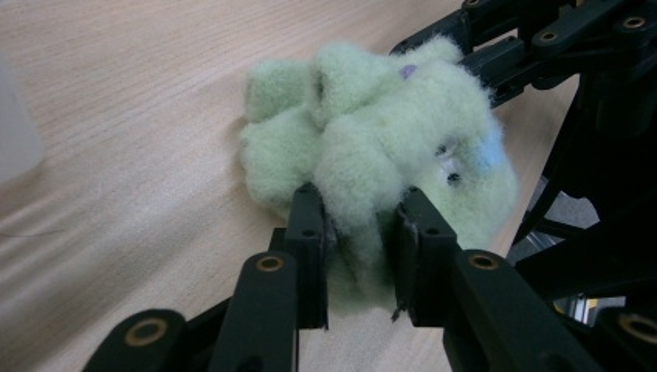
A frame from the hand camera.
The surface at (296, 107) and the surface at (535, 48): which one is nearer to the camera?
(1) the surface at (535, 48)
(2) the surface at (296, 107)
(2) the surface at (296, 107)
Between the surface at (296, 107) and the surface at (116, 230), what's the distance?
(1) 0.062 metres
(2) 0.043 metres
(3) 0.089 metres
(1) 0.062 metres
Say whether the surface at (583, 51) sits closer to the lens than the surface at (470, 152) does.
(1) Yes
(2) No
(2) No
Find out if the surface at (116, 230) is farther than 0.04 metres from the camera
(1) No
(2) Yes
(2) Yes
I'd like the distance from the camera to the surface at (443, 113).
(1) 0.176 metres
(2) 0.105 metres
(2) 0.105 metres
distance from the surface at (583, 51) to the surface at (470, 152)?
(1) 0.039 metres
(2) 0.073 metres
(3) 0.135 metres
(2) 0.073 metres
